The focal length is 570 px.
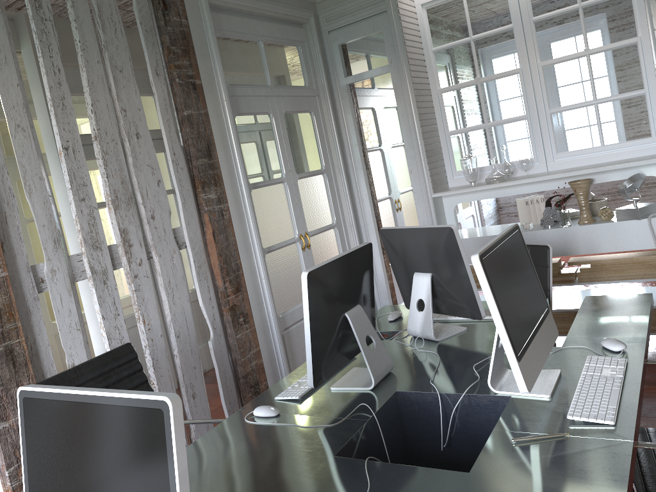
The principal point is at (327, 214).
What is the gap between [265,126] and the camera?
3707mm

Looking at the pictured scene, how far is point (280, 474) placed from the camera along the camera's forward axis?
5.18ft

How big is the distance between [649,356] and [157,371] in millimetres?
2921

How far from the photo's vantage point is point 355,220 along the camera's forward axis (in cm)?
436

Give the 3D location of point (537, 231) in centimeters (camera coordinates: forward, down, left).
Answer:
(377, 11, -139)

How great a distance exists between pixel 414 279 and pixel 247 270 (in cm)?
116

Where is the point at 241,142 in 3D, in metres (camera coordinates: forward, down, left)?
(3.48, -0.44, 0.53)

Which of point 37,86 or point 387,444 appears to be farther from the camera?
point 37,86

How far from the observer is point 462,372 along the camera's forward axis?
6.62 feet

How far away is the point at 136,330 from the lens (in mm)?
4466

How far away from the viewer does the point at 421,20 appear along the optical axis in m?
4.26

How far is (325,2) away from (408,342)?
285 centimetres

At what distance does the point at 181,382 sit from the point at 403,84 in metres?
2.49

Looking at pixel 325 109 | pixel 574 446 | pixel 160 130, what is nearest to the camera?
pixel 574 446

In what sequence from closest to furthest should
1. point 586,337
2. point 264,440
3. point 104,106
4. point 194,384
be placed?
point 264,440
point 586,337
point 104,106
point 194,384

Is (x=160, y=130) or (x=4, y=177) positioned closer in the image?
(x=4, y=177)

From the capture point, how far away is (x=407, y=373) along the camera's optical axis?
6.94ft

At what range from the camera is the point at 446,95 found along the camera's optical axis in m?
4.29

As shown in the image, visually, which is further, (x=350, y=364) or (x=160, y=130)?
(x=160, y=130)

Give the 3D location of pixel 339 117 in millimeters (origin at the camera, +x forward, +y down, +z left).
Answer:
(4366, -745, -91)

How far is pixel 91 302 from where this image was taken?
13.4 ft

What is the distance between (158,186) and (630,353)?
7.22ft

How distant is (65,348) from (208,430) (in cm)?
94
